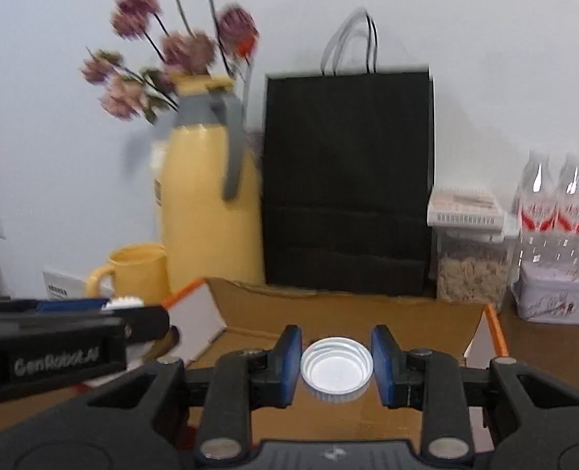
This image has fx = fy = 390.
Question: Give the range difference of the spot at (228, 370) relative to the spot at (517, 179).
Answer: Estimated -44.3 cm.

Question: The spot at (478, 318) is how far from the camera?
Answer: Close to 36.0 cm.

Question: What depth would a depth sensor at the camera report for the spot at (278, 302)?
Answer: The spot at (278, 302) sits about 43.9 cm away.

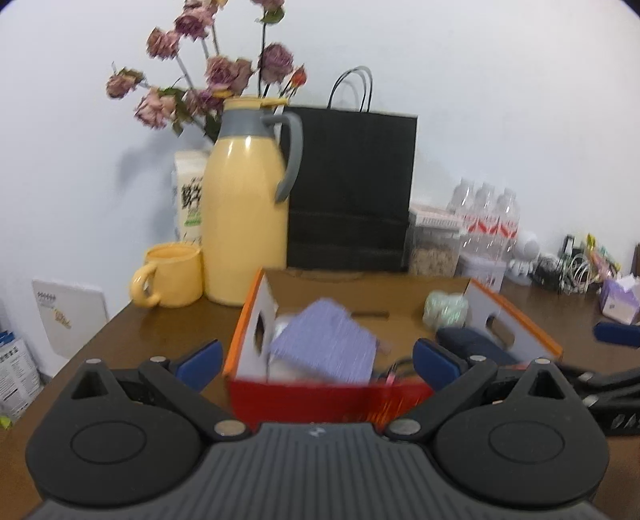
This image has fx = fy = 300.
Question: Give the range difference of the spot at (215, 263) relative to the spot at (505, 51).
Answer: Estimated -7.2 cm.

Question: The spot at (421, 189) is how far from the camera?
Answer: Close to 64.6 cm.

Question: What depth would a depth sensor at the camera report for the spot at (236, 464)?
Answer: The spot at (236, 464) sits about 4.6 cm away.

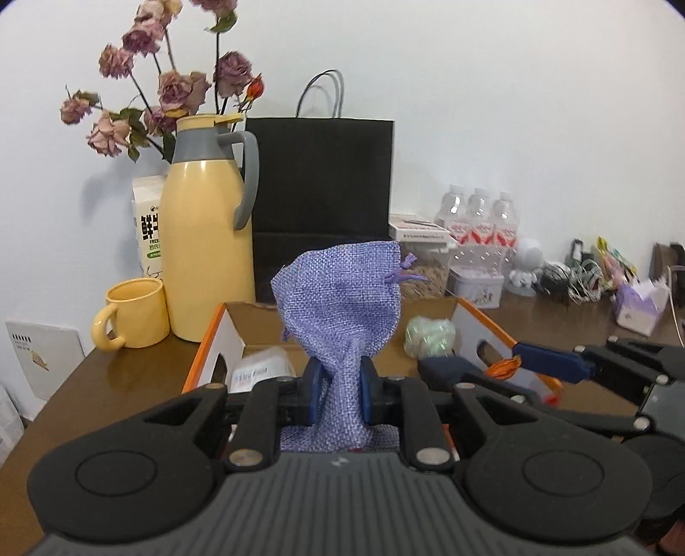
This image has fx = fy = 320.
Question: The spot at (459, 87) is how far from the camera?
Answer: Close to 56.3 cm.

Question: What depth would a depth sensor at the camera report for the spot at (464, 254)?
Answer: The spot at (464, 254) sits about 64.0 cm away.

